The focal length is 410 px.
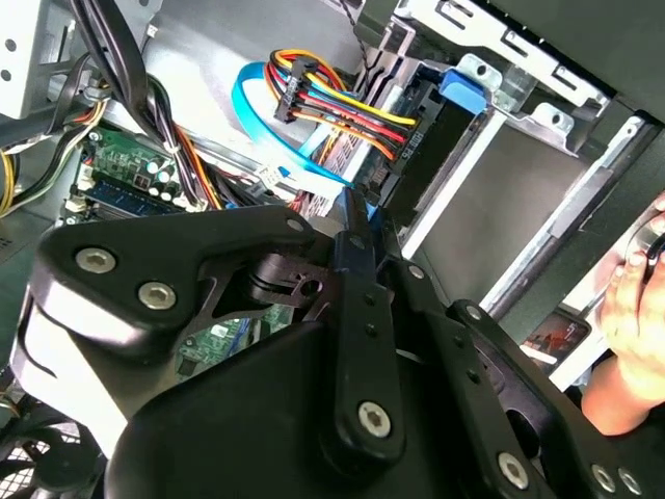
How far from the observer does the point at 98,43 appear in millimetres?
181

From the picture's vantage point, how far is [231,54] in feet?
0.921

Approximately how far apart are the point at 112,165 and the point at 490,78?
0.262 meters

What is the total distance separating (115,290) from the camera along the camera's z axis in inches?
2.58

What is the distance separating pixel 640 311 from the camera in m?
0.361

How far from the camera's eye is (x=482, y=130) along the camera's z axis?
158 mm

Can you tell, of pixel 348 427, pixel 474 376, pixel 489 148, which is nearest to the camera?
pixel 348 427

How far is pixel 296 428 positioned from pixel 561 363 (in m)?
0.439

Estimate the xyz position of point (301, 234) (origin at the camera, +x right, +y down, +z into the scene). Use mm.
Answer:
(-8, -3, 111)

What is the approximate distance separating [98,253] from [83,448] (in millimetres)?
332

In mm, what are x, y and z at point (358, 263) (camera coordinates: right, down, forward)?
(7, 4, 110)

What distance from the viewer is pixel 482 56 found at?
0.146 m

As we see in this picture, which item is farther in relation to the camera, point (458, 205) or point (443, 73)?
point (458, 205)

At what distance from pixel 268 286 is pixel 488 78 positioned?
0.108 meters

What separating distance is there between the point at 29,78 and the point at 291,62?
90mm

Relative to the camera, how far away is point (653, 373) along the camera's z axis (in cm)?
38.9

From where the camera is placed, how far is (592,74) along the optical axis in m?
0.134

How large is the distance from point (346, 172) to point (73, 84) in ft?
0.497

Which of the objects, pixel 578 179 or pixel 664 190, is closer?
pixel 664 190

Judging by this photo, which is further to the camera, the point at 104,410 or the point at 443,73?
the point at 443,73

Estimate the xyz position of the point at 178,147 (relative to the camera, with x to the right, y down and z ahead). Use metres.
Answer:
(-0.088, -0.057, 0.235)

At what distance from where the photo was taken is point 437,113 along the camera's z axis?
0.155 m

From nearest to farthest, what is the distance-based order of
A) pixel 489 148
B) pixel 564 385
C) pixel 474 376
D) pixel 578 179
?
pixel 474 376, pixel 578 179, pixel 489 148, pixel 564 385
